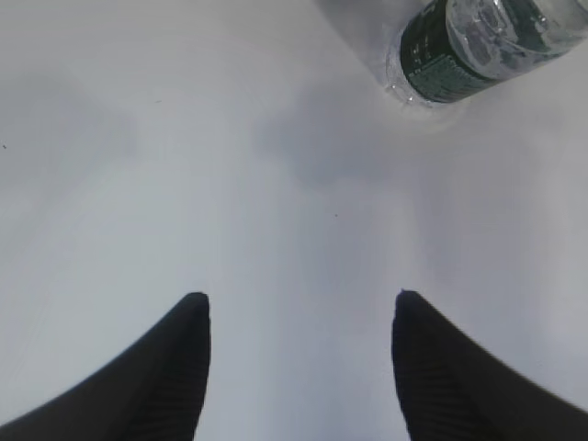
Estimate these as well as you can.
- how far left-right is the bottle relative to the hand
In inches, please.
- 3.2in to the right to line up with the bottle.
- Please estimate how far the bottle lies ahead of the gripper tips along its pointing axis. In inches, please.
- 5.8in along the approach axis.
- Determine the vertical component, in the gripper camera image, of the bottle's offset from the gripper's pointing line. In inches, please.
- 2.7in up in the tool frame.
